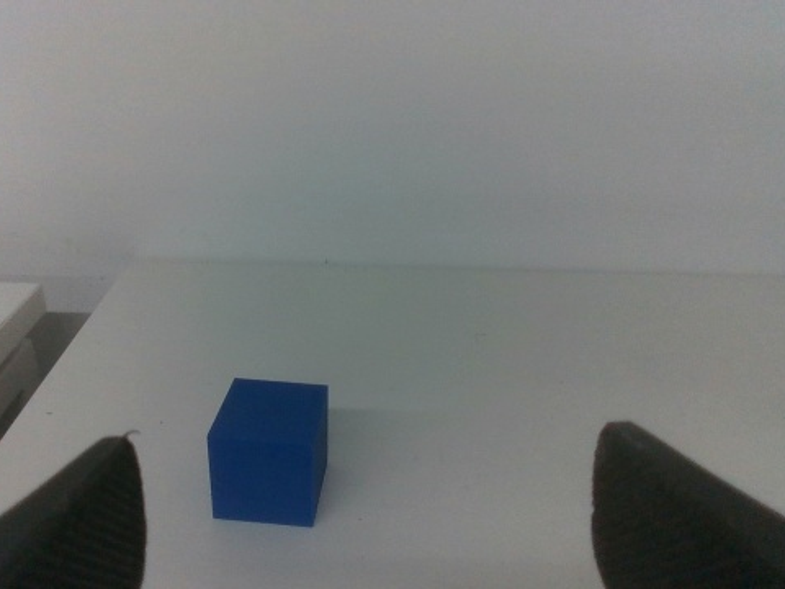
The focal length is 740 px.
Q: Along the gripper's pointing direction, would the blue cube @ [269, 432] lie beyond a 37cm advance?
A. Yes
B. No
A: B.
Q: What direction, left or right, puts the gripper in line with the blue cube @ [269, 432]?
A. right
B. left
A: B.
